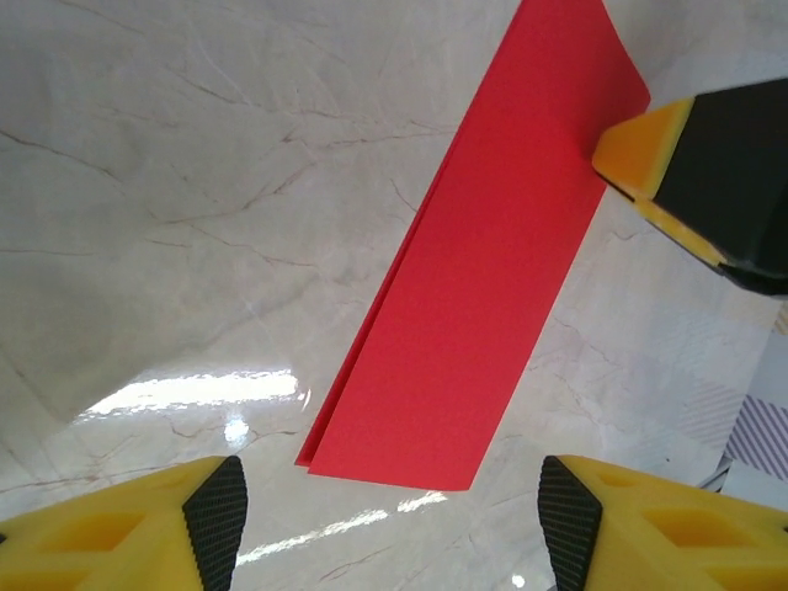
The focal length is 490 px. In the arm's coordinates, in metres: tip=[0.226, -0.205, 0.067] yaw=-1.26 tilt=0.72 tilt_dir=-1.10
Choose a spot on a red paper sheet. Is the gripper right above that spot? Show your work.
Red paper sheet: pixel (416, 400)
Going straight down, the gripper lands at: (262, 379)
Gap right in the image: about 0.058 m
Gap up in the image: about -0.030 m
Image right, in the arm's axes = (cos(yaw), sin(yaw)) = (cos(-1.26), sin(-1.26)) = (0.306, -0.952)
Image up, in the arm's axes = (-sin(yaw), cos(yaw)) = (0.952, 0.306)
Move = gap right * image right + gap up * image up = 0.058 * (0.306, -0.952) + (-0.030) * (0.952, 0.306) = (-0.011, -0.064) m
New position = tip + move = (0.226, -0.205) + (-0.011, -0.064) = (0.215, -0.269) m
Length of the move = sqrt((-0.011)^2 + (-0.064)^2) = 0.065 m
Lined up (within 0.02 m)? 0.065 >= 0.02, so no
